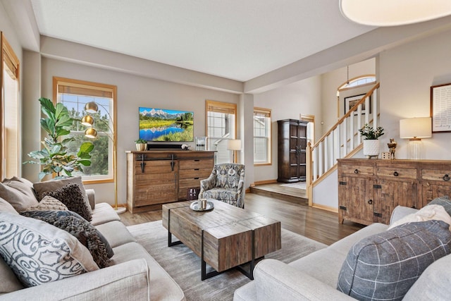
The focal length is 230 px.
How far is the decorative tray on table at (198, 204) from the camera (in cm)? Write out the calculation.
Edges: (189, 206), (214, 205)
Real size: about 29.1 cm
Apparent size = sqrt((214 - 189)^2 + (206 - 205)^2) = 25 px
Distance from the camera = focal length * real size / apparent size = 230 * 29.1 / 25 = 267.7 cm
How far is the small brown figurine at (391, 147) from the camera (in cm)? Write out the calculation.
Edges: (393, 138), (390, 159)
Real size: about 28.6 cm
Apparent size = sqrt((393 - 390)^2 + (159 - 138)^2) = 21 px
Distance from the camera = focal length * real size / apparent size = 230 * 28.6 / 21 = 313.2 cm
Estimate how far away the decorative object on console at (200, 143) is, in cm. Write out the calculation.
Edges: (201, 136), (201, 150)
Real size: about 31.7 cm
Apparent size = 150 - 136 = 14 px
Distance from the camera = focal length * real size / apparent size = 230 * 31.7 / 14 = 520.8 cm
